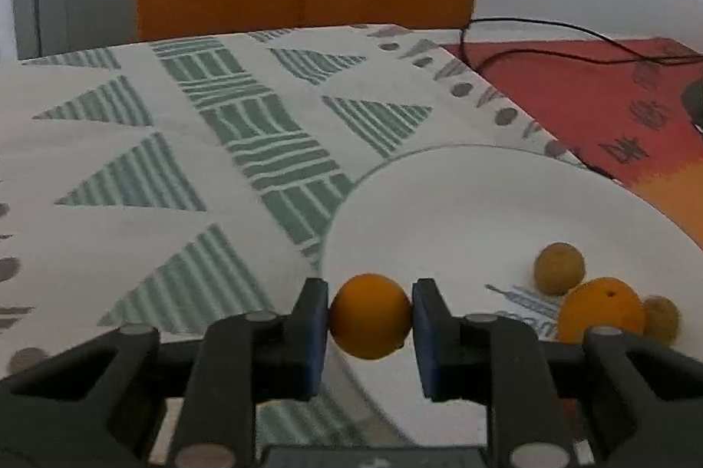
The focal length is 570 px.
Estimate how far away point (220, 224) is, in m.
0.275
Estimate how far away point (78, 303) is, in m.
0.216
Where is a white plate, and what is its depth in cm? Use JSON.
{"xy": [462, 218], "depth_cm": 29.2}
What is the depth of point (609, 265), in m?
0.285
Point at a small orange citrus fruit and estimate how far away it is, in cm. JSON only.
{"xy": [372, 314], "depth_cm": 13.5}
